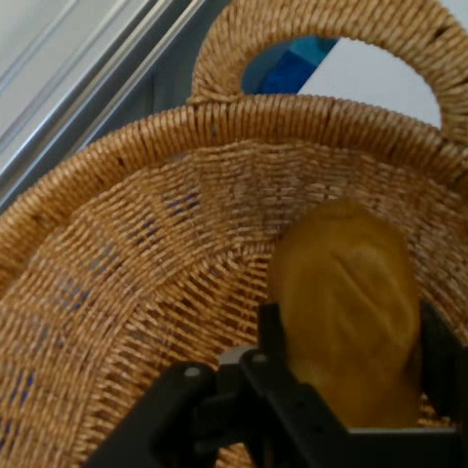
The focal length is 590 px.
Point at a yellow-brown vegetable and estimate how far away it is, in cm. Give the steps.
Location: (348, 303)
Endpoints: (280, 315), (420, 312)
Size in the image = √((420 - 280)² + (315 - 312)²) = 140 px
Real size ≈ 3.8 cm
Distance = focal length × real size / size in the image = 590 × 3.8 / 140 = 16.0 cm
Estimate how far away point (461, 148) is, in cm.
21.6
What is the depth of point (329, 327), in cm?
16.1
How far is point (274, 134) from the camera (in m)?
0.251
